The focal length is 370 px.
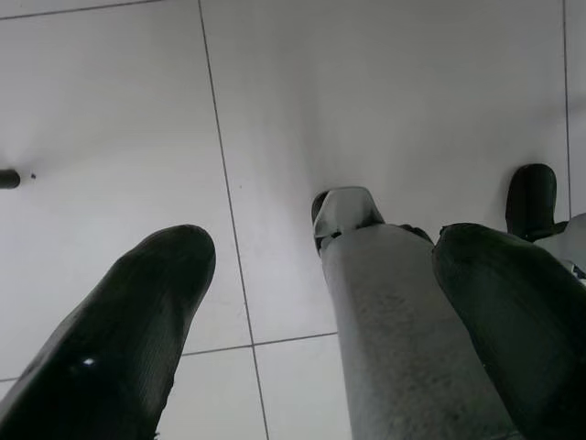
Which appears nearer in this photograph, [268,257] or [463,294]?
[463,294]

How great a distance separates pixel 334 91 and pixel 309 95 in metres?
0.040

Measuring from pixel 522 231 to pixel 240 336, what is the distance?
1.596 feet

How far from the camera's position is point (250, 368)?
64.7 cm

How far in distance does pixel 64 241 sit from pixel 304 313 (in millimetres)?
406

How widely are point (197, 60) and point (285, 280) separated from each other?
1.216 feet

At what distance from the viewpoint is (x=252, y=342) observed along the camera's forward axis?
2.081 ft

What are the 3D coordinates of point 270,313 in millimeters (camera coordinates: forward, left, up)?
(614, 46, -155)

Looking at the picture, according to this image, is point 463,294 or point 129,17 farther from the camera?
point 129,17

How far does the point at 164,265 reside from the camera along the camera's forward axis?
0.076 metres

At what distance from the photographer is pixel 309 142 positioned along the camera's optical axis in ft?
1.927

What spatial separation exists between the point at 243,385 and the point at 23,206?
46.7cm

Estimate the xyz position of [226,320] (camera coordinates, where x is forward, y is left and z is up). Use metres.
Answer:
(0.617, 0.120, -0.167)

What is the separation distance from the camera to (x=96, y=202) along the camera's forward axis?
0.586m

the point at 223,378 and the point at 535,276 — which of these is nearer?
the point at 535,276

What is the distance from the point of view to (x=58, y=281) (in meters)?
0.596

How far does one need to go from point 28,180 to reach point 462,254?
684 millimetres

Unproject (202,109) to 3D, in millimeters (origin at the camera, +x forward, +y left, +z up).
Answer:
(576, 149, 172)

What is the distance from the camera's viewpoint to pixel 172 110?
57.4cm

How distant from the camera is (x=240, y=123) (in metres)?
0.581

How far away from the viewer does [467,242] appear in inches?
3.50
